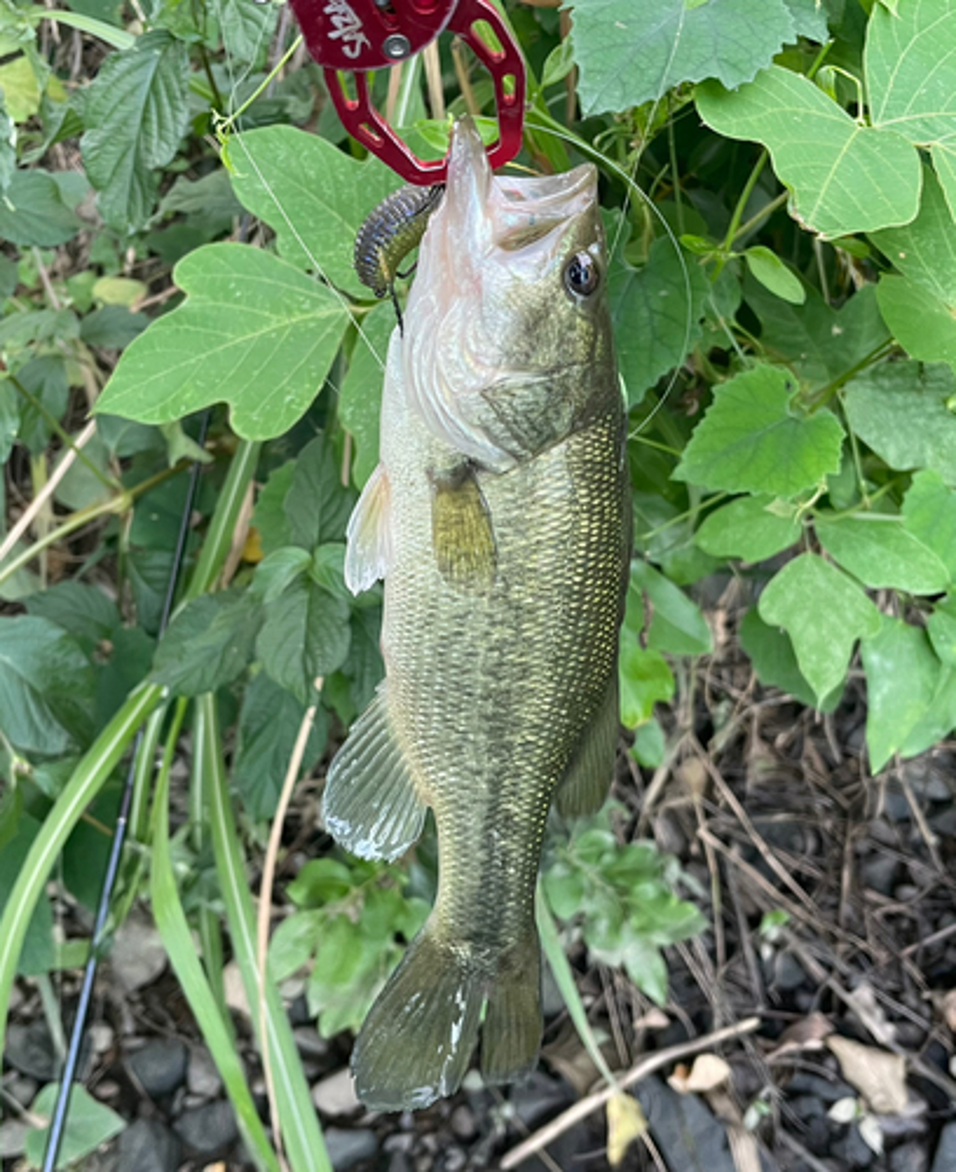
Input: Tell me how long the fish is, end to end. (Unit: millimeters) A rough figure will do.
Output: 331 mm.
Input: Compared to 200 mm, is the fish wider? (Y/N)
Output: N.
Input: the black soft plastic lure, width
(Unit: millimeters) A rough figure will do.
Output: 18 mm.
Input: What's the distance from my viewpoint to the broad green leaf at (233, 345)? (Unit: millimeters) A rough figure will do.
Output: 488 mm.
Input: How far off is the black soft plastic lure at (392, 237) from the broad green leaf at (233, 345)? (Unit: millimeters) A rough figure will do.
Output: 112 mm.
Input: Would you mind estimating how wide the broad green leaf at (233, 345) is? (Unit: millimeters) A rough figure will do.
Output: 77 mm.
